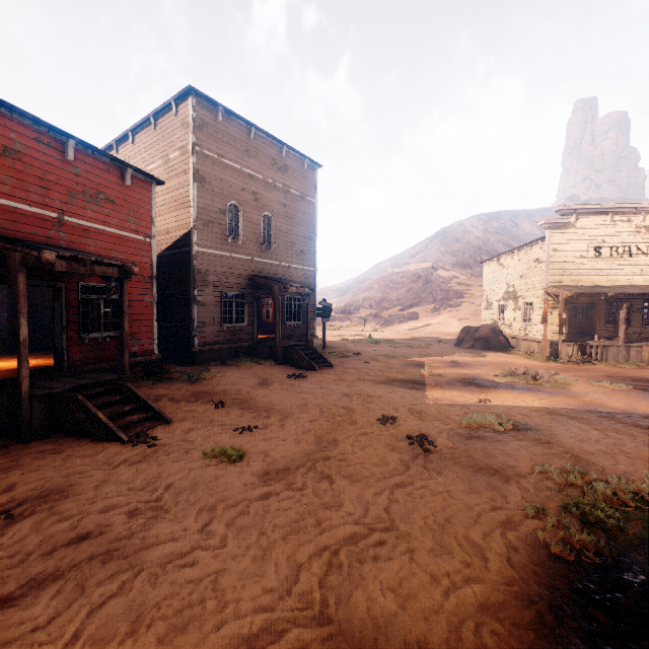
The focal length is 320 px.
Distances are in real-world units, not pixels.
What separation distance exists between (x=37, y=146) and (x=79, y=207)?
153 centimetres

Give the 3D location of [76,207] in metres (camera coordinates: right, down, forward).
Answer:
(-6.75, -3.19, 8.84)

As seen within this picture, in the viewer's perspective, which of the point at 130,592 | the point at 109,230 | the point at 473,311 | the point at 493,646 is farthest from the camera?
the point at 473,311

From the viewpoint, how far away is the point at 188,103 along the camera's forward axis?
42.4 ft

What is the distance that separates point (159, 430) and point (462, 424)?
259 inches

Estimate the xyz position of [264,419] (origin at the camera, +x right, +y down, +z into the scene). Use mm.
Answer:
(-1430, 2247, 7691)

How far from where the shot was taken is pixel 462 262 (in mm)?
61031

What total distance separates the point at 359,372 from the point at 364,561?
1028 cm

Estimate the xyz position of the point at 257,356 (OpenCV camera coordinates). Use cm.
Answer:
(-319, 151, 1537)

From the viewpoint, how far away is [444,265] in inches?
2425

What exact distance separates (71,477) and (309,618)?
431 centimetres

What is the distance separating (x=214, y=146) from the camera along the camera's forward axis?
1366 cm

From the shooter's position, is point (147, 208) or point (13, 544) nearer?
point (13, 544)

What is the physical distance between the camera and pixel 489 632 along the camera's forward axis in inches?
104

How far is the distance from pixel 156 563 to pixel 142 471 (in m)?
2.17

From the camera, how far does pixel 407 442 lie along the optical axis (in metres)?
6.30

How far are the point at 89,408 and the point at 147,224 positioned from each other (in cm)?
707

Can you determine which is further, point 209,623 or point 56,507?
point 56,507

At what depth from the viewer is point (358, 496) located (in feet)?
14.8

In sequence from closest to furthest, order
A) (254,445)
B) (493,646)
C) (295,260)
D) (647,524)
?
(493,646), (647,524), (254,445), (295,260)

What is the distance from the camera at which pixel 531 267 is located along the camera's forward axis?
20969 mm

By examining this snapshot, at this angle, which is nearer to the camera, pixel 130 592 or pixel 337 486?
pixel 130 592

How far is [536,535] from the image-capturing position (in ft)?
12.4
